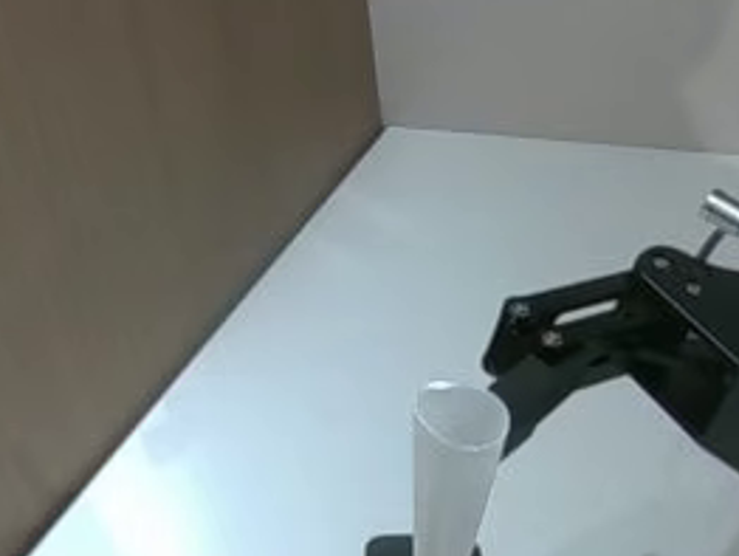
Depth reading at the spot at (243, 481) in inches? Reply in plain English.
Its depth is about 22.6 inches.
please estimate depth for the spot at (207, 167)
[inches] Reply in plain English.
Maybe 25.8 inches.
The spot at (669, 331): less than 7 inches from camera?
no
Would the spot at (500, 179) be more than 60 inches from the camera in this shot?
no
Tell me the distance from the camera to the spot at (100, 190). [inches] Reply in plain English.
22.0 inches from the camera.
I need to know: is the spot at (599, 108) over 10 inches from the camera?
yes
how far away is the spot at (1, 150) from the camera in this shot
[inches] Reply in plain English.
The camera is 19.1 inches from the spot at (1, 150).
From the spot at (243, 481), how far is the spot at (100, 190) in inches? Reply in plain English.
~6.5 inches
